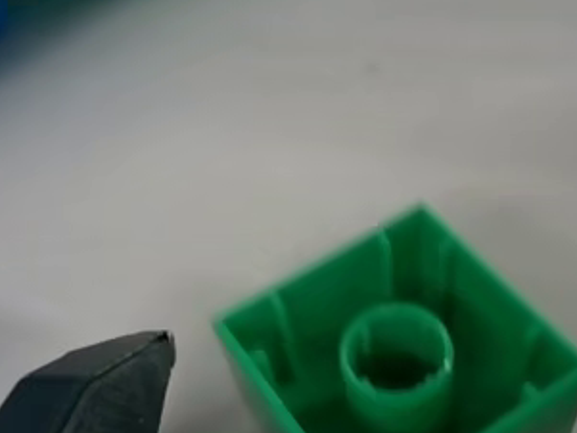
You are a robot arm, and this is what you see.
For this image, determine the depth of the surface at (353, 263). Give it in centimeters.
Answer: 10.3 centimeters
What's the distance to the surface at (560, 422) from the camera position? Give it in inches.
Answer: 3.6 inches
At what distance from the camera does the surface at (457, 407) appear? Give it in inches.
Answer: 4.1 inches
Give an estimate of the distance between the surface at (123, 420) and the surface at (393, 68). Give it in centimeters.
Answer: 10.1 centimeters
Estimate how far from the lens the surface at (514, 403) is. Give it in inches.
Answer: 3.8 inches
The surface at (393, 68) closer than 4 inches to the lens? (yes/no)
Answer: no
